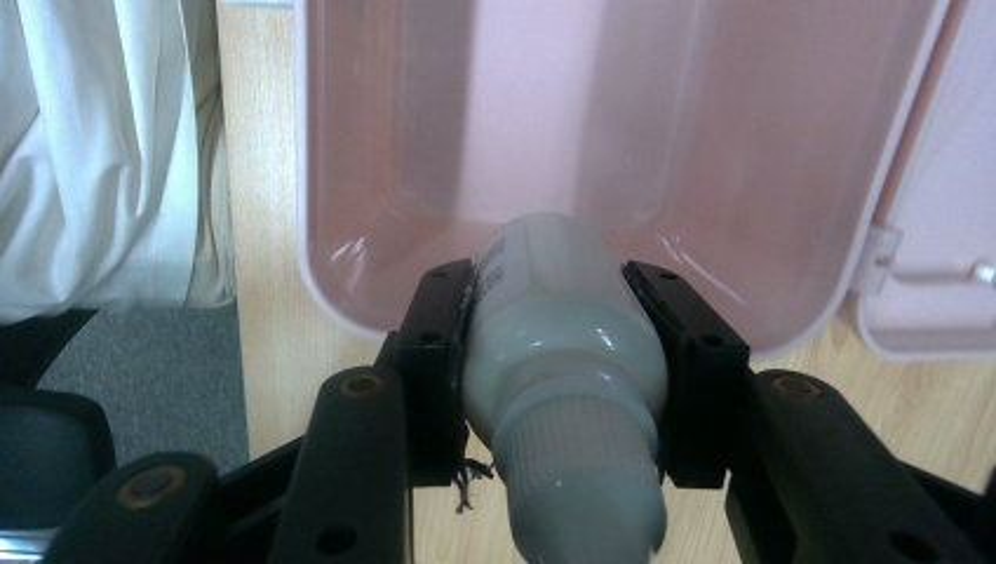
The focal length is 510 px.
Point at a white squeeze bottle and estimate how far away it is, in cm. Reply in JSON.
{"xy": [564, 370], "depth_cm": 7.1}
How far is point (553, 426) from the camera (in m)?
0.065
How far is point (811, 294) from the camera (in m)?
0.177
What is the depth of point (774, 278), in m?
0.196
